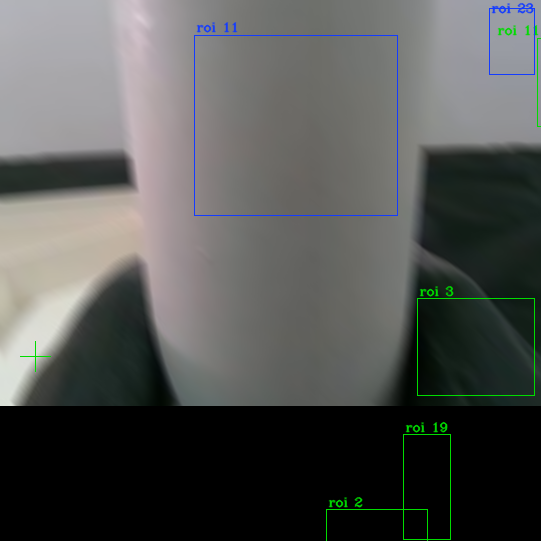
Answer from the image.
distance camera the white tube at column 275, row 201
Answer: 5.6 cm
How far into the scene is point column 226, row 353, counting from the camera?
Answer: 6.0 cm
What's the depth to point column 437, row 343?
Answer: 6.3 cm
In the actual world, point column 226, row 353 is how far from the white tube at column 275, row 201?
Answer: 1.9 cm
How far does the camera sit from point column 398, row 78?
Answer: 5.9 cm
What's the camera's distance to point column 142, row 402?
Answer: 5.8 cm
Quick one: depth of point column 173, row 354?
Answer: 6.4 cm
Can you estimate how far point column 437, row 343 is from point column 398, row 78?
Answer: 3.1 cm
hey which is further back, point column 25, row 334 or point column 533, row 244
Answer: point column 533, row 244
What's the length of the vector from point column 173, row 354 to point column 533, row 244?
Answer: 31.4 cm
